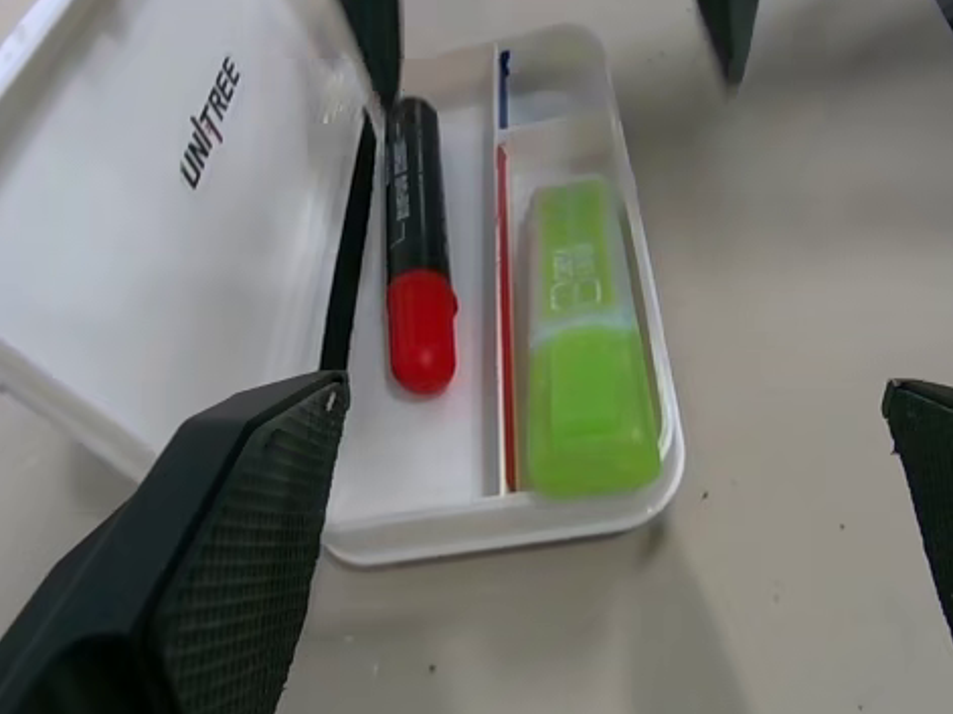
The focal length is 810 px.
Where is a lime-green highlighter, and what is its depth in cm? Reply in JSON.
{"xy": [591, 419], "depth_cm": 16.4}
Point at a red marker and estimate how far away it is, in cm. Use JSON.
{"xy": [419, 294], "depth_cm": 20.7}
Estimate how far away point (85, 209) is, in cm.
15.0
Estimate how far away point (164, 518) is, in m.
0.065
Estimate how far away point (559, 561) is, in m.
0.171
